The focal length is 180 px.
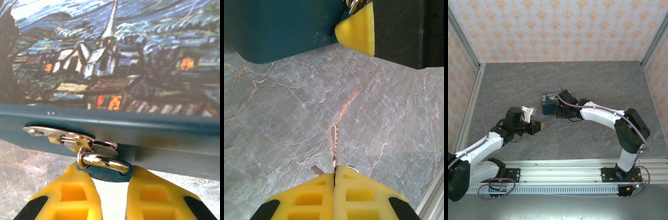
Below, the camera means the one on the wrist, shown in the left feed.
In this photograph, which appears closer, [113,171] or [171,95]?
[171,95]

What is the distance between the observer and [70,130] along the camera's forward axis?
6.6cm

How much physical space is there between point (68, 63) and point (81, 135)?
0.03 metres

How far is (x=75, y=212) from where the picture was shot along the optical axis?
59 millimetres

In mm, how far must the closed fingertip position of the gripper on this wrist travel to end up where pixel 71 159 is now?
102

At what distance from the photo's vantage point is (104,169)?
8.0 centimetres

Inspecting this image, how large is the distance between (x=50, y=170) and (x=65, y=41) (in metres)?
0.16

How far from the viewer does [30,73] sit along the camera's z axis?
0.232 ft

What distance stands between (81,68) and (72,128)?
0.02 metres

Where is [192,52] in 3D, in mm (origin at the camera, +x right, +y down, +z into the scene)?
(26, -18, 55)

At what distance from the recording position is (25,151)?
0.21 meters

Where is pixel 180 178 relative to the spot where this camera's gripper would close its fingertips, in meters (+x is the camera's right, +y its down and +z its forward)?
(0.055, 0.023, 0.053)

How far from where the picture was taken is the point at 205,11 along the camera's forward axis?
60 mm

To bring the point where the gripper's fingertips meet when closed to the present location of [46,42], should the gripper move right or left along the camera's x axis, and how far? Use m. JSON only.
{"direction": "left", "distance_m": 0.030}

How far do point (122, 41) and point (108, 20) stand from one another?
0.52 inches

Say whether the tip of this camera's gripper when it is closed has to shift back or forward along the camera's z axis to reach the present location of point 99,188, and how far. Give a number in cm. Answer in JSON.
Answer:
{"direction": "back", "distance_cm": 2.2}

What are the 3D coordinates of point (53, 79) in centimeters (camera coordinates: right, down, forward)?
(-2.1, -1.1, 6.6)

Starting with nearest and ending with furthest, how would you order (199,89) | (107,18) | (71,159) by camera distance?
(199,89), (107,18), (71,159)

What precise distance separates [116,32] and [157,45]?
0.02 meters

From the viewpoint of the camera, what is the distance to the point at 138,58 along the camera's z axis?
0.06 metres

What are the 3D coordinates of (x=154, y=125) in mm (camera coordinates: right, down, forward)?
(13, 4, 50)

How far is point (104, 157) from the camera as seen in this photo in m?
0.07

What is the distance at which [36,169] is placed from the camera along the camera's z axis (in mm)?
202

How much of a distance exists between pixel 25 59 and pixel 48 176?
0.15 m

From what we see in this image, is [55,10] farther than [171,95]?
Yes

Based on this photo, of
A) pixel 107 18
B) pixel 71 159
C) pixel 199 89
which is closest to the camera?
pixel 199 89

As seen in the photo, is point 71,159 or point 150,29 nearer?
point 150,29
